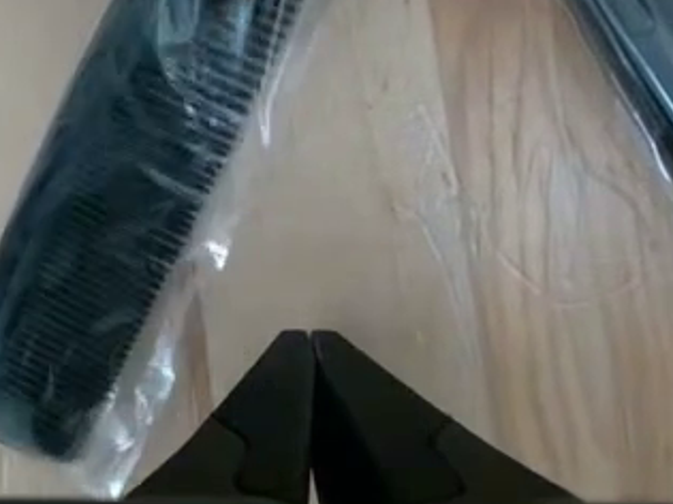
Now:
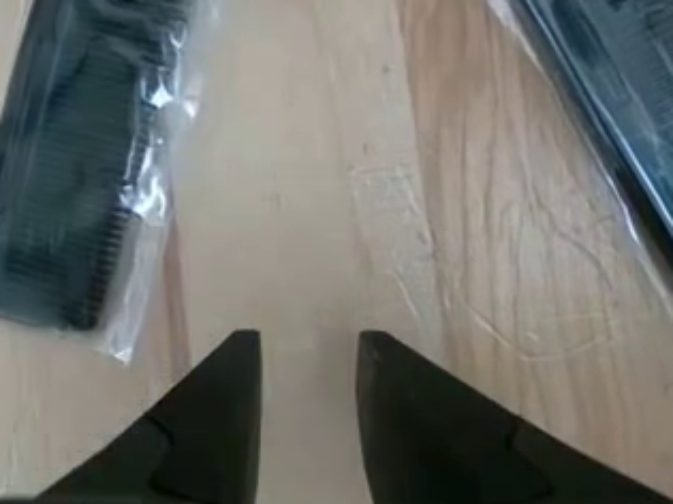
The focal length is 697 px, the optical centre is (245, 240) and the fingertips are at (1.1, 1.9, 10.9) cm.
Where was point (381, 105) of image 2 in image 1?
[402, 40]
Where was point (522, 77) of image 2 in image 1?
[550, 8]
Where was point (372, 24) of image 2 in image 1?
out of view
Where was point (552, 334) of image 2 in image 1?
[585, 278]
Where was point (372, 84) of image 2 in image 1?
[393, 17]
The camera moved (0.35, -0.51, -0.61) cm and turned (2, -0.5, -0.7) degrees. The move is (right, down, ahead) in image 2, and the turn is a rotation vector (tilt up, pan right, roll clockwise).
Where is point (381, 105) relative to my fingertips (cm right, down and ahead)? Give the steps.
In image 1: (402, 40)
Lens distortion: small
Without the rotation = (402, 40) rotated by (-2, 0.5, 0.7) degrees = (409, 68)
Parallax in y = 68 - 105 = -37 px
Pixels from centre = 68 - 240 = -172 px
Depth = (focal length × move down - pixels from centre × move ahead) / parallax = (697 × (-0.51) - (-172) × (-0.61)) / (-37) = (-355.47 - 104.92) / (-37) = -460.39 / (-37) = 12.4 cm
Right of the camera = (x - centre x) × depth / focal length = (381 - 245) × 12.4 / 697 = 2.4 cm
Down from the camera = (y - centre y) × depth / focal length = (105 - 240) × 12.4 / 697 = -2.4 cm
From the fingertips = (right, down, depth) - fingertips = (2.4, -2.4, 12.4) - (1.1, 1.9, 10.9) = (1.3, -4.3, 1.5) cm
Between the fingers? no
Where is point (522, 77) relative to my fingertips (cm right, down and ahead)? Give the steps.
In image 1: (550, 8)
Lens distortion: small
Without the rotation = (550, 8) rotated by (-2, 0.5, 0.7) degrees = (557, 38)
Parallax in y = 38 - 77 = -39 px
Pixels from centre = 38 - 240 = -202 px
Depth = (focal length × move down - pixels from centre × move ahead) / parallax = (697 × (-0.51) - (-202) × (-0.61)) / (-39) = (-355.47 - 123.22) / (-39) = -478.69 / (-39) = 12.3 cm
Right of the camera = (x - centre x) × depth / focal length = (522 - 245) × 12.3 / 697 = 4.9 cm
Down from the camera = (y - centre y) × depth / focal length = (77 - 240) × 12.3 / 697 = -2.9 cm
From the fingertips = (right, down, depth) - fingertips = (4.9, -2.9, 12.3) - (1.1, 1.9, 10.9) = (3.8, -4.8, 1.4) cm
Between the fingers? no
